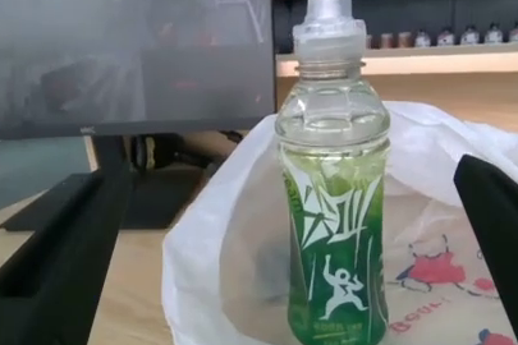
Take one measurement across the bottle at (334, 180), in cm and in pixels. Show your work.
Real size ≈ 5.5 cm
Opposite edges: (285, 179), (383, 181)
Size in the image = √((383 - 285)² + (181 - 179)²) = 98 px
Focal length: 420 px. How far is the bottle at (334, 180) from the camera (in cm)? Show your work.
Distance = focal length × real size / size in the image = 420 × 5.5 / 98 = 23.6 cm
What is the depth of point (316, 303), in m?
0.26
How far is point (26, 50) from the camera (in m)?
0.54
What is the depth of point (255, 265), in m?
0.34
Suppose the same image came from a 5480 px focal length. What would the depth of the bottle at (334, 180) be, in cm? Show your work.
Distance = focal length × real size / size in the image = 5480 × 5.5 / 98 = 307.6 cm
